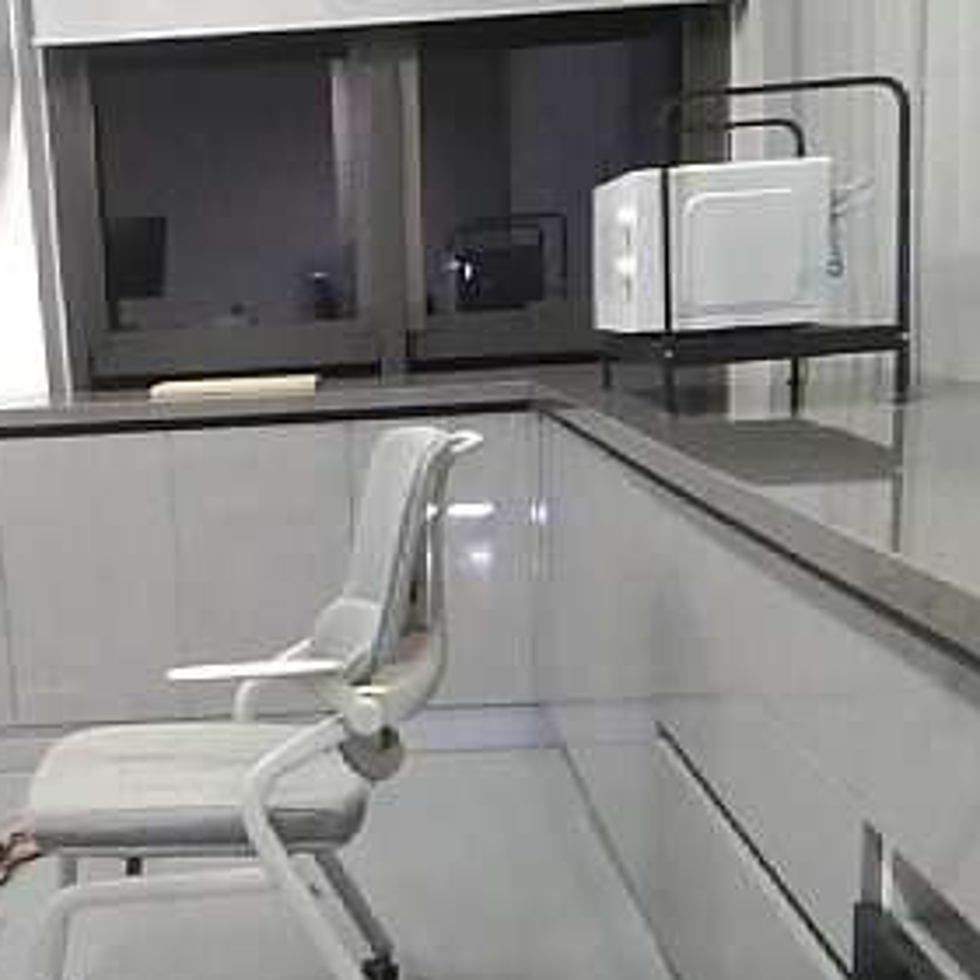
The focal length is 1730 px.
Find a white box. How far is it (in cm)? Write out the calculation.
Location: (747, 218)
Edges: (710, 165), (717, 326)
Size in the image = √((717 - 710)² + (326 - 165)²) = 161 px
Real size ≈ 23.4 cm
Depth = focal length × real size / size in the image = 1730 × 23.4 / 161 = 251.4 cm
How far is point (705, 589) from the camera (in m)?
1.983
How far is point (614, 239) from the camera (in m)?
2.839
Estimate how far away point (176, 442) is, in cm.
376.3
